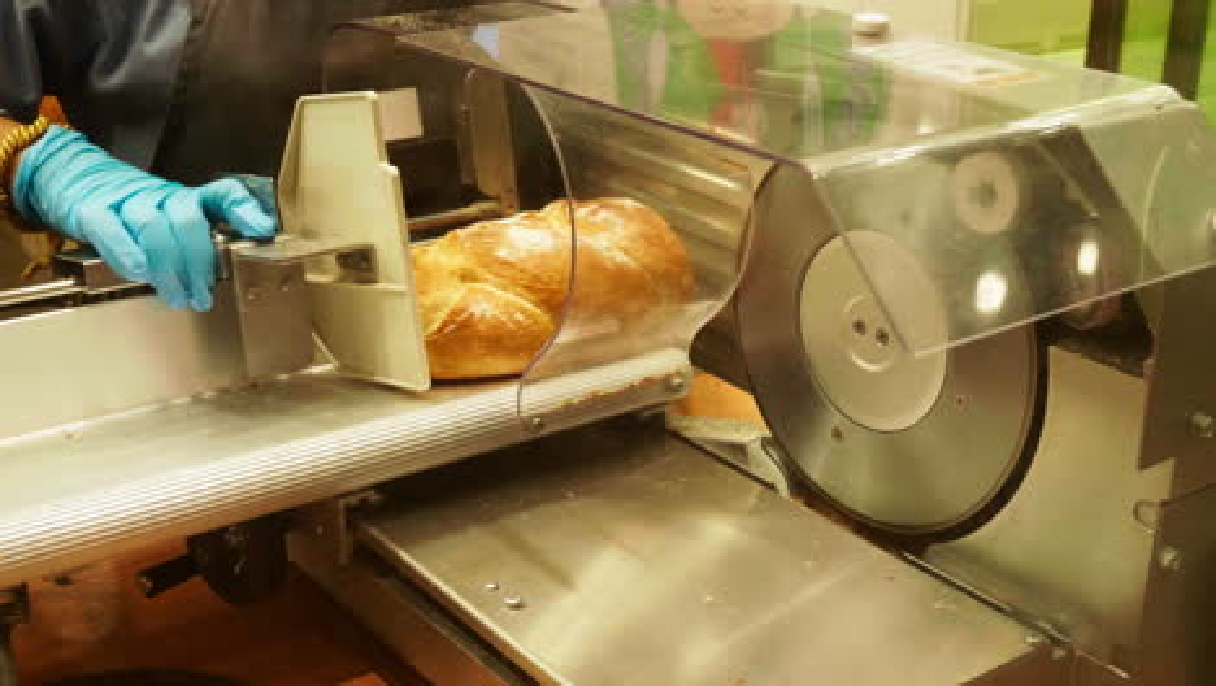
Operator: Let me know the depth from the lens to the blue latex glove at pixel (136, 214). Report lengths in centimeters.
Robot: 150 cm
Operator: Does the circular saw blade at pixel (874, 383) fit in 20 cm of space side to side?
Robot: no
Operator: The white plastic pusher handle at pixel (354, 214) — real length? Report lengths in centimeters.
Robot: 22 cm
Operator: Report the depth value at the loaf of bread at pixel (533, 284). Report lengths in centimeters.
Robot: 159 cm
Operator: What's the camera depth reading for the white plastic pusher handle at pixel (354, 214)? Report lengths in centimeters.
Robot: 150 cm
